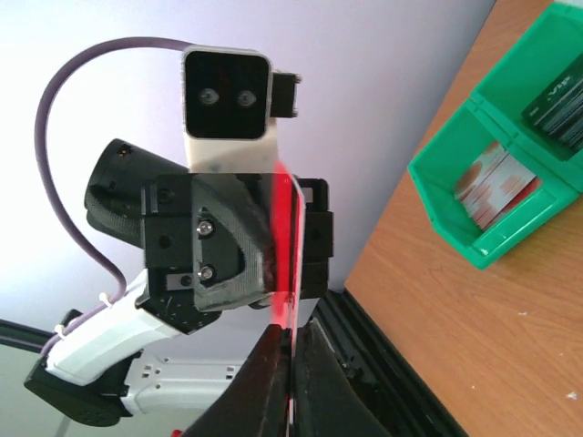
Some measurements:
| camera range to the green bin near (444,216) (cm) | 42.4 |
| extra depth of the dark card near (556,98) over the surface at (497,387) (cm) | 5.3 |
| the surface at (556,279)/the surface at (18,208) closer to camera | surface at (556,279) |
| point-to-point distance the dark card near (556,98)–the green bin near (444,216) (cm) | 18.0 |
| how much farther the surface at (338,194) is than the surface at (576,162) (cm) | 42.1 |
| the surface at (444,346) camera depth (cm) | 42.3 |
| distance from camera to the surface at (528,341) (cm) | 33.9 |
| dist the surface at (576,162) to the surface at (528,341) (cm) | 17.3 |
